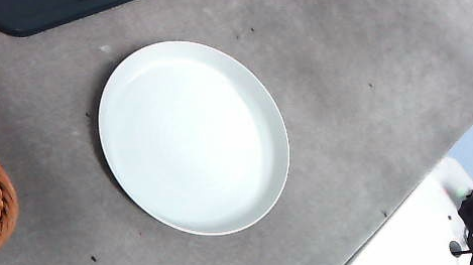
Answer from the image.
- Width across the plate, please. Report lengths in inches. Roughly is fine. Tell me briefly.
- Something like 7 inches.
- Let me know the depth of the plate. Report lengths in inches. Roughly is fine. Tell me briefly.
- Estimated at 17 inches.
